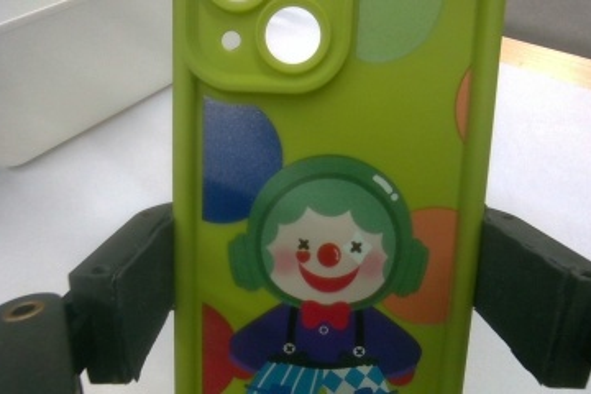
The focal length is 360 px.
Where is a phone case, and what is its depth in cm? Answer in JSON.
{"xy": [334, 91], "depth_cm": 7.4}
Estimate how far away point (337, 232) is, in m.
0.08
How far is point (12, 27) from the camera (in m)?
0.22
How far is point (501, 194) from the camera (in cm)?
22.9
